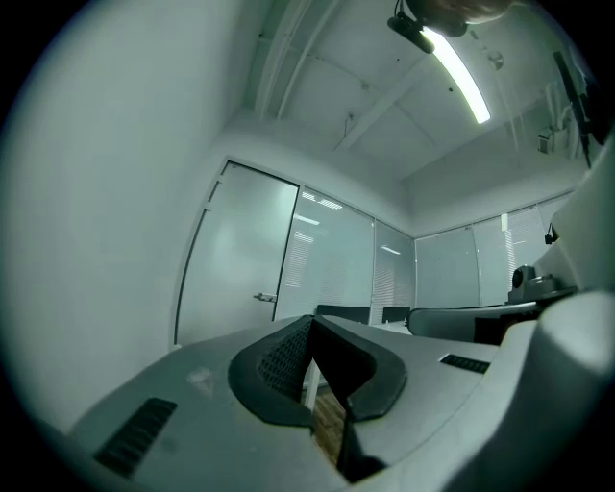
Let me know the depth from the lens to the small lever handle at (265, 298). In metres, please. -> 1.26 meters
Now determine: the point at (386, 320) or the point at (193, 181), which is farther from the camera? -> the point at (386, 320)
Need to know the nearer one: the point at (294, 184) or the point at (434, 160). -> the point at (294, 184)
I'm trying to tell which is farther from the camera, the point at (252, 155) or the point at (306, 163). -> the point at (306, 163)
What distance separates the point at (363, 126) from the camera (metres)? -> 1.65 meters
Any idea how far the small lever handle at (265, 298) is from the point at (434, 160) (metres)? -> 3.69 meters
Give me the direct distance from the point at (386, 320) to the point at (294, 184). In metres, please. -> 2.25 meters
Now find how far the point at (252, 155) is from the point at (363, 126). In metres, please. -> 1.58 meters
